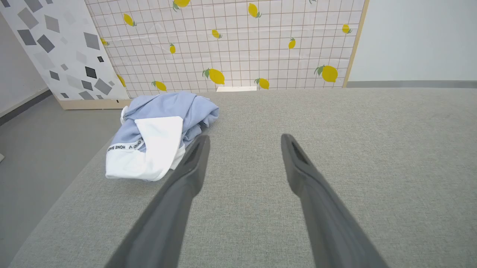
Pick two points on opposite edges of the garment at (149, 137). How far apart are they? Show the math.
Real span ≈ 16.7 cm
Endpoints: (115, 178), (187, 92)
Span in pixels = √((187 - 115)² + (178 - 92)²) = 112 px
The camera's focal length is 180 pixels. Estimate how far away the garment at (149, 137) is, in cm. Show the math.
Distance from the camera = focal length × real span / span in pixels = 180 × 16.7 / 112 = 26.8 cm
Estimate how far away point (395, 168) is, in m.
0.25
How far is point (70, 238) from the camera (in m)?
0.22
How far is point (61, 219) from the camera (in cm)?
24.2
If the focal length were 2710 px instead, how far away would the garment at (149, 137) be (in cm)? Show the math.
Distance from the camera = focal length × real span / span in pixels = 2710 × 16.7 / 112 = 404.1 cm
